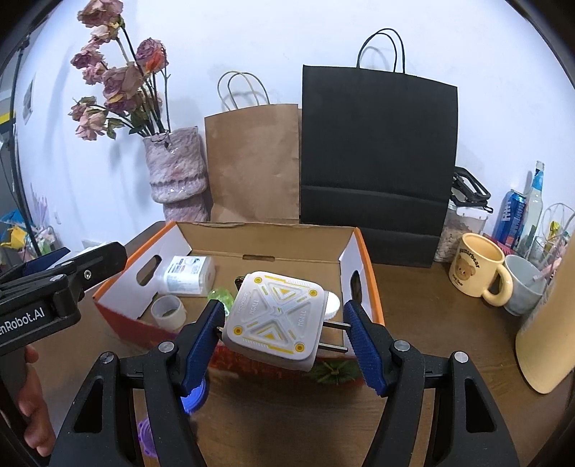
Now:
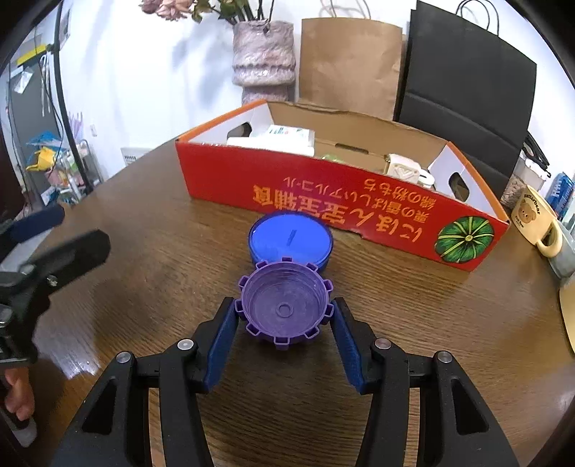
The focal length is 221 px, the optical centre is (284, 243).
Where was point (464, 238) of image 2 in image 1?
[329, 373]
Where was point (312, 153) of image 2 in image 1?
[201, 292]
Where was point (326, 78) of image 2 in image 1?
[231, 181]
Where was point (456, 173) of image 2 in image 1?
[356, 271]
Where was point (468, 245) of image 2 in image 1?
[338, 376]
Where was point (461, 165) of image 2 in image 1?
[360, 261]
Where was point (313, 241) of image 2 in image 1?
hidden
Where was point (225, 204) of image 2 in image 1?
[140, 344]
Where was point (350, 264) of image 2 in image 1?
[224, 399]
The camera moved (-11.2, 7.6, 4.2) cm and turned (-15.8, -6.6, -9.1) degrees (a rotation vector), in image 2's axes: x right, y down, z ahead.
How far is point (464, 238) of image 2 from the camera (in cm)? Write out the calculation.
In image 1: (329, 373)
Lens distortion: too large to triangulate
Depth by eye ≈ 14.4 cm
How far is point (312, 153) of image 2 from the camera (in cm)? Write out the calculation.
In image 1: (201, 292)
Lens distortion: too large to triangulate
Depth by eye ≈ 23.3 cm
